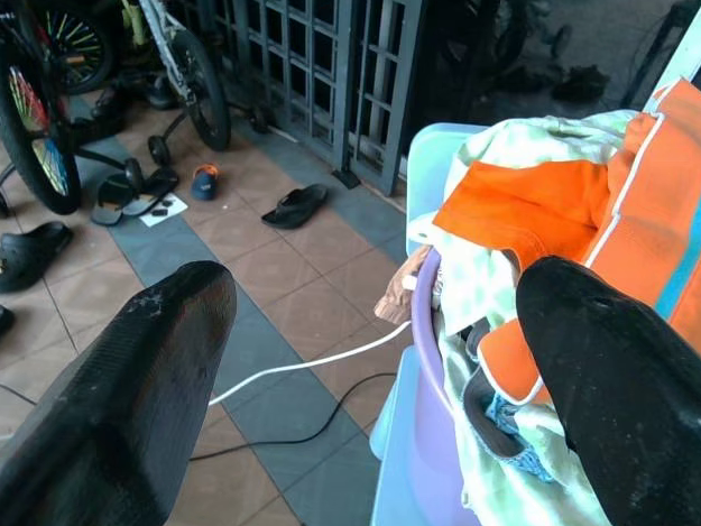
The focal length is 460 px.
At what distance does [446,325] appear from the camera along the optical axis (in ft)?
1.03

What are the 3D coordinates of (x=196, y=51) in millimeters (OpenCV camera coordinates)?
(-419, -579, 1234)

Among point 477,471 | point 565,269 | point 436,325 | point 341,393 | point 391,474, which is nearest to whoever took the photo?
point 565,269

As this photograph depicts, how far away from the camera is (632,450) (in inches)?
2.58

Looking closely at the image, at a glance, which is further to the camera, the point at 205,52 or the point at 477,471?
the point at 205,52

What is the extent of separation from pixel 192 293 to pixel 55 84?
1502 millimetres

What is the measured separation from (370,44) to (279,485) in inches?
39.65

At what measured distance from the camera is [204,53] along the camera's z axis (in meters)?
1.23

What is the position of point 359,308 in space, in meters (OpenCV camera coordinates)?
(0.021, 0.105, 1.049)

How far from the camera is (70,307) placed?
1.02 metres

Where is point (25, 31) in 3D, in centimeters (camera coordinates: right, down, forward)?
(-82.4, -58.6, 114.8)

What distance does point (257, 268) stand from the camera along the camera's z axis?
3.646 ft

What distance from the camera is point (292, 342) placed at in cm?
99.2

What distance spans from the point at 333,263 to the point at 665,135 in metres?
0.92

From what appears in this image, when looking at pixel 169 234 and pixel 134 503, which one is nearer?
pixel 134 503

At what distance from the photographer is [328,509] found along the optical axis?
800 millimetres

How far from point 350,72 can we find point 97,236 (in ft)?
2.52

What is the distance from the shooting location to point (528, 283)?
0.327ft

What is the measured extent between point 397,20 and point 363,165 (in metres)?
0.39

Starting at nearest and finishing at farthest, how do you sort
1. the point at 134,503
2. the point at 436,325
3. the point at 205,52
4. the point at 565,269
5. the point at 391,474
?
1. the point at 134,503
2. the point at 565,269
3. the point at 436,325
4. the point at 391,474
5. the point at 205,52

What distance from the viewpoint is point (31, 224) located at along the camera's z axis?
1.18 metres

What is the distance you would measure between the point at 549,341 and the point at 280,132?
4.895 feet

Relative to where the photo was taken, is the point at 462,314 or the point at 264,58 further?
the point at 264,58
